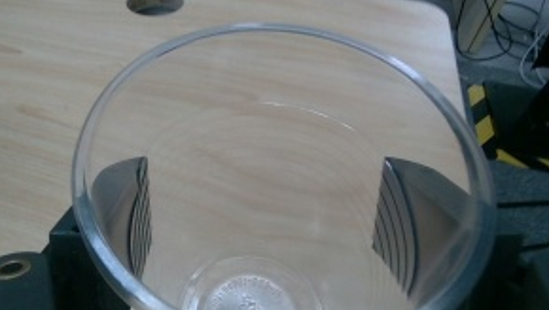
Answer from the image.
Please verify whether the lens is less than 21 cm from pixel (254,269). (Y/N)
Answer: Y
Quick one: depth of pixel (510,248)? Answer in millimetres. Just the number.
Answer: 73
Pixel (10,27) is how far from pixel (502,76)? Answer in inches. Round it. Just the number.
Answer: 58
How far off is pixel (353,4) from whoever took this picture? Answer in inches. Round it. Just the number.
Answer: 15
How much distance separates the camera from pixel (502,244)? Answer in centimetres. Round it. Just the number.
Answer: 7
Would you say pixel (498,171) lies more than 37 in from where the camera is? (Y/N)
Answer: Y
